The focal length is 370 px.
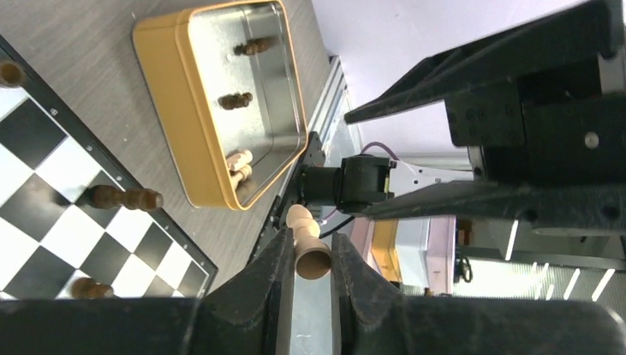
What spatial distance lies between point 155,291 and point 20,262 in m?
0.112

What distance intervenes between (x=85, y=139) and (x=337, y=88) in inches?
22.48

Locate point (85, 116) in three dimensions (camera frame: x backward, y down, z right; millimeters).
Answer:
(-271, -45, -166)

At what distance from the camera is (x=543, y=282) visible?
380.5 cm

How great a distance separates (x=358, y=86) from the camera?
0.804 metres

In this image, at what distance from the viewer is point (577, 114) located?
0.169m

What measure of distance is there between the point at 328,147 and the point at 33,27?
0.523 meters

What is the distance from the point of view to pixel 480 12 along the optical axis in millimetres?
619

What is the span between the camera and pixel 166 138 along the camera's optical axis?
1.121ft

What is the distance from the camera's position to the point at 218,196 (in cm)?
35.5

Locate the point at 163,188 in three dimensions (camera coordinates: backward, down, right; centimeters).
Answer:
(-34.1, 1.0, -13.7)

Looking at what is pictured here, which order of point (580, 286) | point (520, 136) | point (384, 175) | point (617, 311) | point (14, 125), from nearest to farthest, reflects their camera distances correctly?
point (520, 136) < point (14, 125) < point (384, 175) < point (617, 311) < point (580, 286)

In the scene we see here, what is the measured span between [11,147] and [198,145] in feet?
0.459

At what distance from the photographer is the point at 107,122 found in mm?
287

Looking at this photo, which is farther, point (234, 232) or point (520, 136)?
point (234, 232)

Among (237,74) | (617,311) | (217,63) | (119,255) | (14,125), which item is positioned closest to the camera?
(14,125)

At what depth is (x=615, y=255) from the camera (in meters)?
3.584

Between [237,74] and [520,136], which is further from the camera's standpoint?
[237,74]

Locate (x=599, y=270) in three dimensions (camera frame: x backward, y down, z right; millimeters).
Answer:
(-3557, 913, 2822)

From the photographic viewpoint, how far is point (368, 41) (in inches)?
28.12

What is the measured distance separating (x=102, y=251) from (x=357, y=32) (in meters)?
0.597

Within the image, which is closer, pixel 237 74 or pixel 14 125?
pixel 14 125

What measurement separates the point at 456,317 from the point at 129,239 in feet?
0.989
